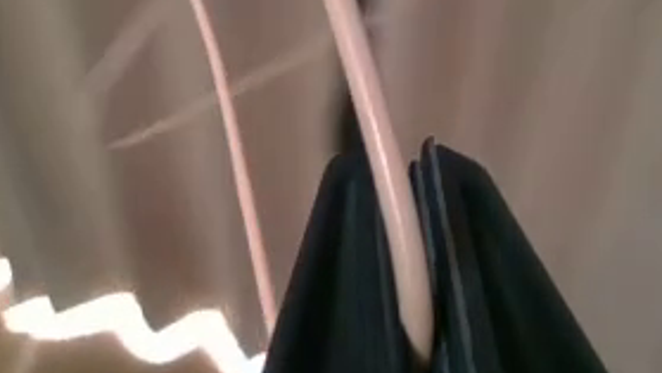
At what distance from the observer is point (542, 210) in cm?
94.3

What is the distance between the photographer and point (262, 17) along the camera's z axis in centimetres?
84.2

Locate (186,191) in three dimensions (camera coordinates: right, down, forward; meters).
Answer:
(-0.196, 0.007, 1.068)

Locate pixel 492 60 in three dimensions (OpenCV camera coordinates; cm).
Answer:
(17.3, -13.3, 81.9)

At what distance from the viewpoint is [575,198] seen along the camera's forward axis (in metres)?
0.921

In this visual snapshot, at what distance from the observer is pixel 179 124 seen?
98.1 centimetres

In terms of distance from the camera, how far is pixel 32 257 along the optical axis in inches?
48.97

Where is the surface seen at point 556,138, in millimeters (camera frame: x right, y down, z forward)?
(257, -53, 868)

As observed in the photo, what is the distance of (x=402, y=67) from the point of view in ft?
2.781

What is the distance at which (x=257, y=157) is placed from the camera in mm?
994

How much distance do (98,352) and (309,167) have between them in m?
0.517

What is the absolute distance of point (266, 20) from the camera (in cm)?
84.0

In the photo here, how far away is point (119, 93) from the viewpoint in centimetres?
96.5

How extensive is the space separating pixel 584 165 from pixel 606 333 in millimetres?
312
